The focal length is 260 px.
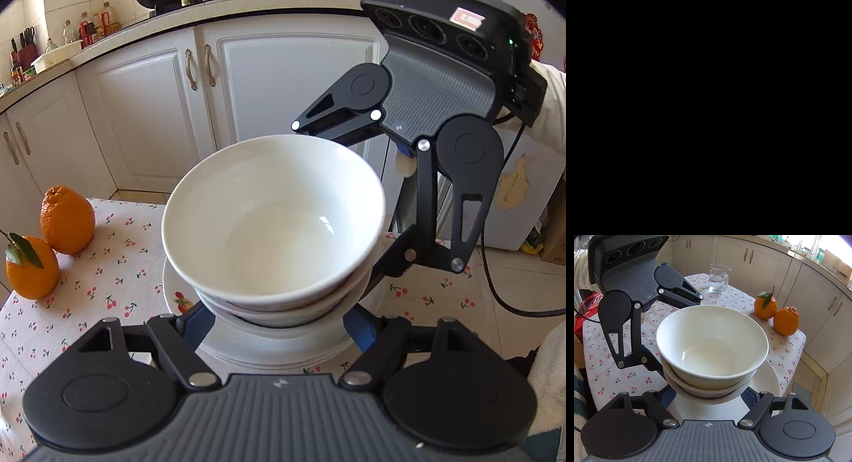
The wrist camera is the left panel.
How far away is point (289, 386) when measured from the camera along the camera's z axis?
0.183 feet

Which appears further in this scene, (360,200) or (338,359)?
(338,359)

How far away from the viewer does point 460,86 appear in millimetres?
106

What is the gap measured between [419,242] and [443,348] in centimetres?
6.8

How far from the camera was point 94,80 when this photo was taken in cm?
71.3

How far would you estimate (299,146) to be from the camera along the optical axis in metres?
0.15

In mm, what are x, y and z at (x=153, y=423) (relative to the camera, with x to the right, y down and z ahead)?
(-27, 39, 41)

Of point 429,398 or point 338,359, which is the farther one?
point 338,359

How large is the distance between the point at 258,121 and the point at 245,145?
0.71m

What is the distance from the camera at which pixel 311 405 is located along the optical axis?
0.164 ft

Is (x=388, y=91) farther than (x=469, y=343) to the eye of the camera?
Yes

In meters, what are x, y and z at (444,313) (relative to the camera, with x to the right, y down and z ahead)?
(0.153, 0.069, 0.204)

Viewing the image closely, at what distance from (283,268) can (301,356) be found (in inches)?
2.22

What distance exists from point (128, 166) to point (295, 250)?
1184mm

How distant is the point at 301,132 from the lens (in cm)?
18.7

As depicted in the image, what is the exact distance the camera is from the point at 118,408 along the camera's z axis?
4.3 centimetres

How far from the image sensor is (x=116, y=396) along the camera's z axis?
0.05 meters

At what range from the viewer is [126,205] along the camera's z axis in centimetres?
34.1

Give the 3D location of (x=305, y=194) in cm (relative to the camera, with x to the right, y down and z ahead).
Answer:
(1.5, -2.6, 15.6)

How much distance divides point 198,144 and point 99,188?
0.60 metres

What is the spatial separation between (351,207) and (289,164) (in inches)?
1.82

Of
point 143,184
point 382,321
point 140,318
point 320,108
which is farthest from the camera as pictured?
point 143,184

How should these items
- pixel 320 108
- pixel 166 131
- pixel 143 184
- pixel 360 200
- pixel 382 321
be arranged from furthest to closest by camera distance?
pixel 143 184, pixel 166 131, pixel 320 108, pixel 360 200, pixel 382 321
